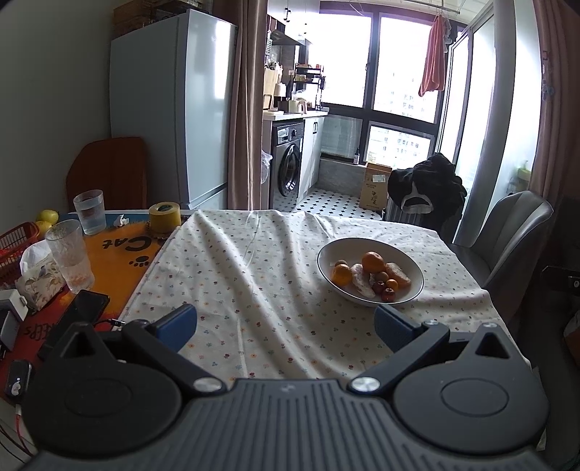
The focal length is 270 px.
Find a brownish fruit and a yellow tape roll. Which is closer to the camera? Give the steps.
Brownish fruit: at (373, 263), depth ≈ 48.6 cm
Yellow tape roll: at (164, 215), depth ≈ 59.8 cm
Compare the depths: 48.6 < 59.8
Closer to the camera: brownish fruit
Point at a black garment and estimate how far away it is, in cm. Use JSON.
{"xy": [434, 177], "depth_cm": 124.5}
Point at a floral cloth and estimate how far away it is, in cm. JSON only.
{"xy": [270, 317], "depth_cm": 40.1}
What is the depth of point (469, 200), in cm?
126.5
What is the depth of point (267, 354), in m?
0.352
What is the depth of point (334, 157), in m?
3.035
